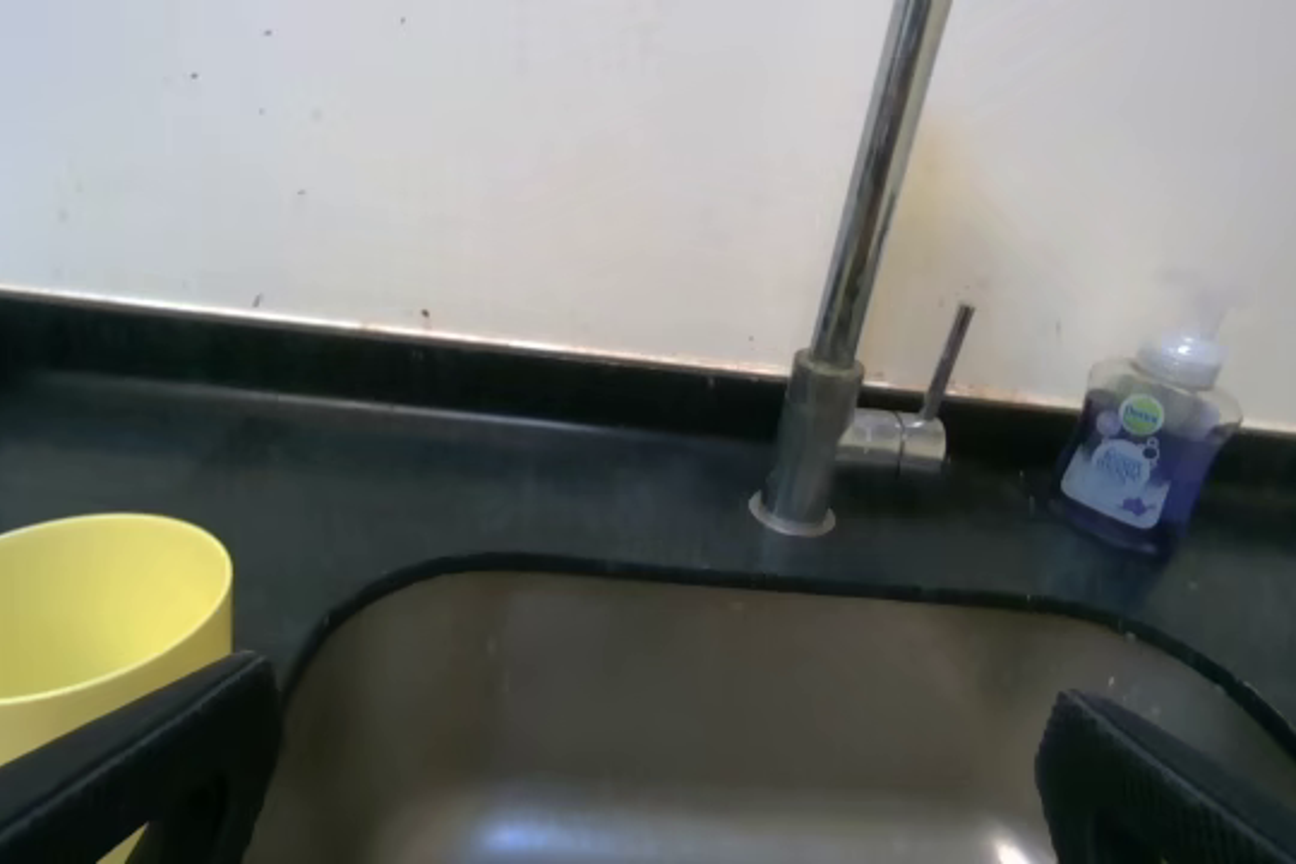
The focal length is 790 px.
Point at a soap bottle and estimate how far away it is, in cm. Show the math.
Pixel: (1155, 428)
Edge pixels: (1095, 535), (1202, 325)
Apparent size = √((1202 - 1095)² + (535 - 325)²) = 236 px
True size ≈ 12.8 cm
Distance = focal length × true size / apparent size = 790 × 12.8 / 236 = 42.8 cm
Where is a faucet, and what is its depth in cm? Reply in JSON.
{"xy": [831, 433], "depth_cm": 39.3}
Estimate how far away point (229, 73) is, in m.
0.413
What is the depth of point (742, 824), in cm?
42.0
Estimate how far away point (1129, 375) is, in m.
0.437
